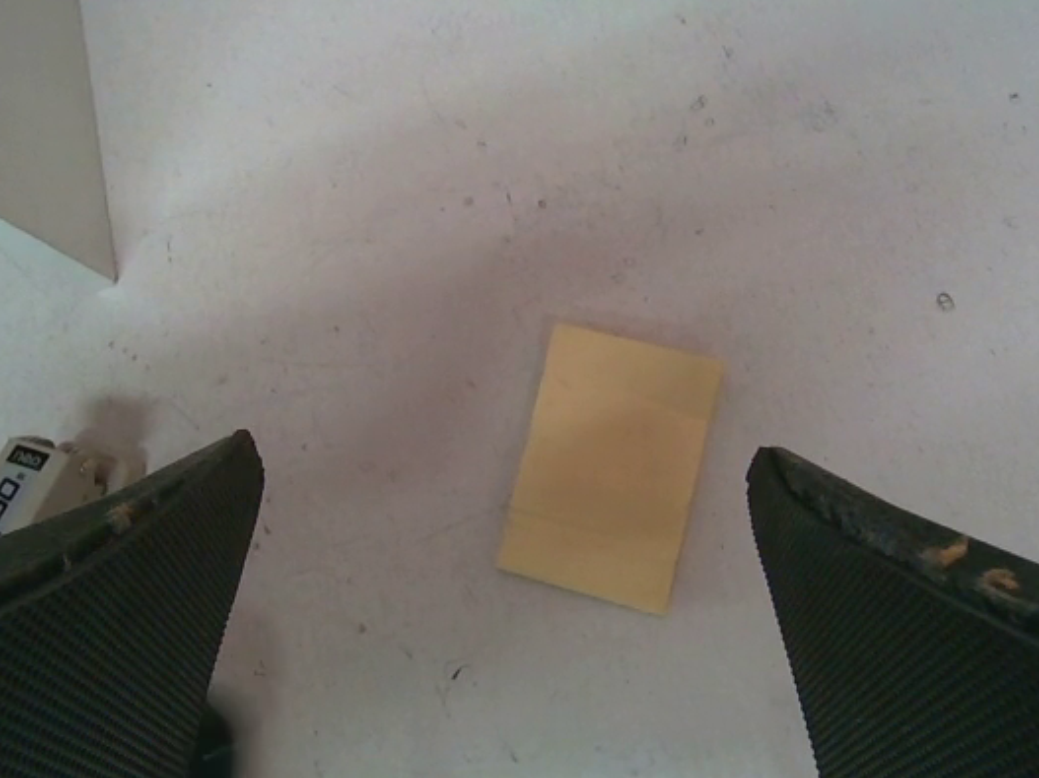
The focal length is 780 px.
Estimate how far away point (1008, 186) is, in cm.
23.6
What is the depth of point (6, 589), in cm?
7.7
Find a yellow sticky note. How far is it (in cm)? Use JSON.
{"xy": [614, 463], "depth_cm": 22.9}
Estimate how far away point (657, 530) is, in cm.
22.4
